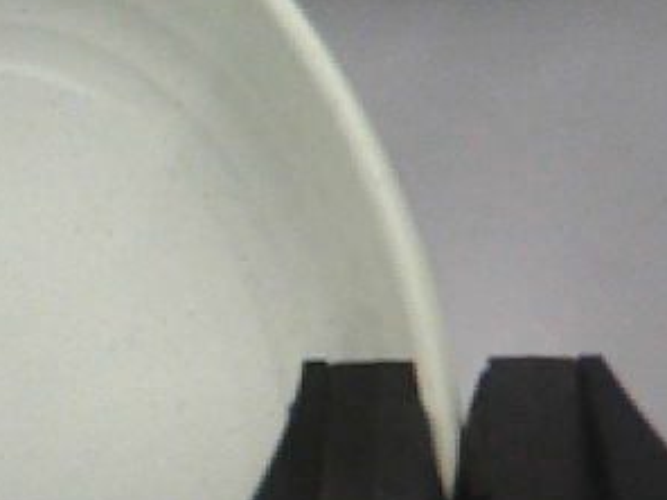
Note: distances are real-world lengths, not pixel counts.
What distance separates point column 627, row 86 from point column 566, row 57?
=> About 0.158 m.
I want to know how far point column 589, row 478 is from the camera.
=> About 0.095 m.
The green plate at column 28, row 197 is how far from the camera?
=> About 0.179 m.
In this picture, how far from the camera is point column 566, row 57?
=> About 1.894 m.
What's the range from the camera to point column 235, row 201?
=> About 0.160 m.
Quick sanity check: point column 661, row 115 more than 4 m out from the camera? Yes or no?
=> No.
For this image, determine the depth of point column 627, row 86.
=> About 1.773 m.
